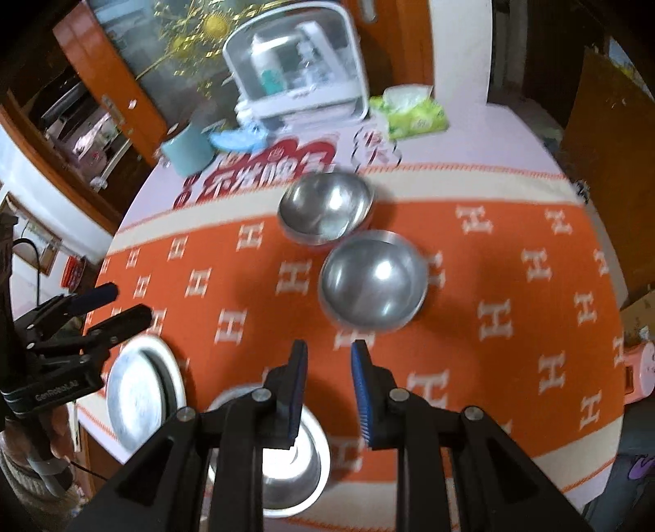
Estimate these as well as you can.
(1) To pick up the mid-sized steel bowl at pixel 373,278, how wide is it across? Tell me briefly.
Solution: Measured across, the mid-sized steel bowl at pixel 373,278 comes to 11.3 centimeters.
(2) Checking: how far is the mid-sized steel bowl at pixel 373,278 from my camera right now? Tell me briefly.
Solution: Looking through the camera, the mid-sized steel bowl at pixel 373,278 is about 27.5 centimeters away.
